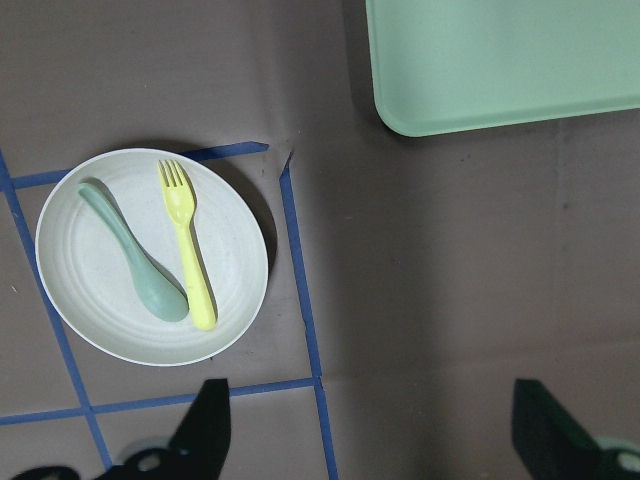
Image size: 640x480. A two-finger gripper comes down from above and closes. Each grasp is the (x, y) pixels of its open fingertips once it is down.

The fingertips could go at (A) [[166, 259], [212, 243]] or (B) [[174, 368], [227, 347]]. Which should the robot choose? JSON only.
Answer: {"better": "A", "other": "finger_hits_object"}

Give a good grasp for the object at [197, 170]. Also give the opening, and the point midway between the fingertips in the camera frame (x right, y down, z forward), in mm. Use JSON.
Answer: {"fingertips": [[132, 289], [208, 256]], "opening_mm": 82, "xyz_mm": [-145, 32, 434]}

